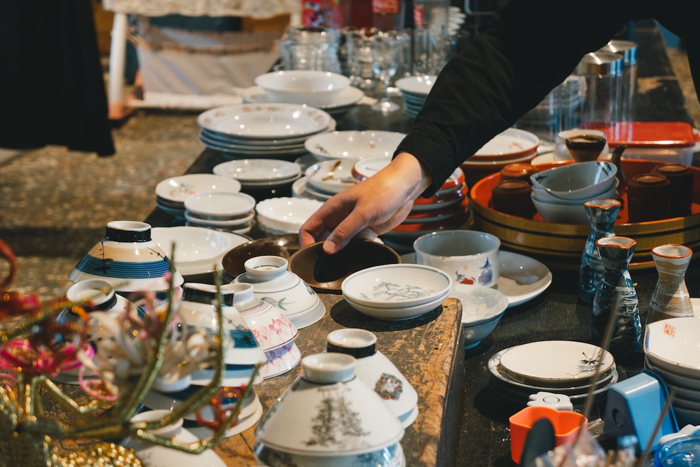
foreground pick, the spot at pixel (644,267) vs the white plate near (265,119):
spot at pixel (644,267)
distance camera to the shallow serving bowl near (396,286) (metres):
1.11
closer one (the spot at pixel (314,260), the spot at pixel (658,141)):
spot at pixel (314,260)
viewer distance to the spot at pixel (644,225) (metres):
1.24
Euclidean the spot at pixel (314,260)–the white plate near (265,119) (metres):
0.68
